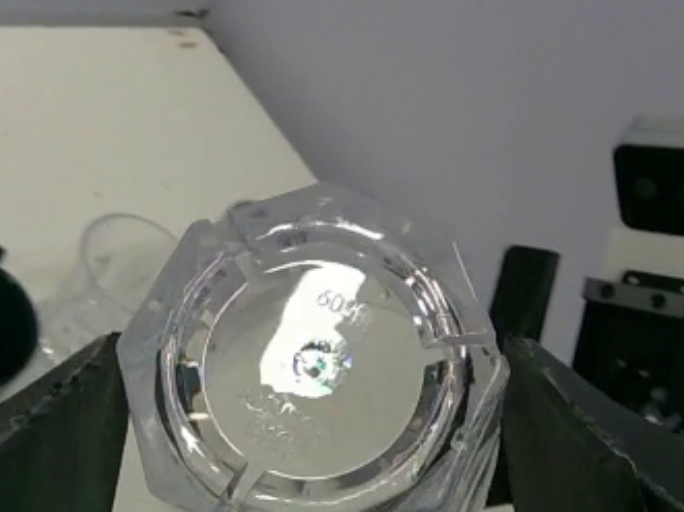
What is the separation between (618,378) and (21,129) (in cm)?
52.1

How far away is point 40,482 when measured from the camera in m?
0.106

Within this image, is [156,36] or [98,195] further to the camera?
[156,36]

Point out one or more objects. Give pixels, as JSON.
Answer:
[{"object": "clear tumbler", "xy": [313, 376]}]

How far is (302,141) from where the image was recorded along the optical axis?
0.952 meters

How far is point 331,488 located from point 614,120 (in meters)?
0.685

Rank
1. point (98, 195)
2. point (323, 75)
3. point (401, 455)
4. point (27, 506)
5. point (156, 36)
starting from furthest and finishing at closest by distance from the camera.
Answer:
point (323, 75)
point (156, 36)
point (98, 195)
point (401, 455)
point (27, 506)

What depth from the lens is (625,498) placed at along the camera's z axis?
8.1 cm

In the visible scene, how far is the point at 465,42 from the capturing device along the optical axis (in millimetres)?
820

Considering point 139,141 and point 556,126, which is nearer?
point 139,141

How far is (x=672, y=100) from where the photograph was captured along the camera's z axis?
727 millimetres

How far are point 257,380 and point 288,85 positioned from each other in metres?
0.824

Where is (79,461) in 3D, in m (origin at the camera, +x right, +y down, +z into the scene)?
(-0.039, 0.031, 0.121)

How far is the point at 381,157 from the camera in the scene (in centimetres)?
90.1

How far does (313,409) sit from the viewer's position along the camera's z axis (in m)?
0.154

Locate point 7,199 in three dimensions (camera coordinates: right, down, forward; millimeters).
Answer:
(-248, -42, 599)

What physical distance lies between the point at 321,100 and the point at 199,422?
2.644ft

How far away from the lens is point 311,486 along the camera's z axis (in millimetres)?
149
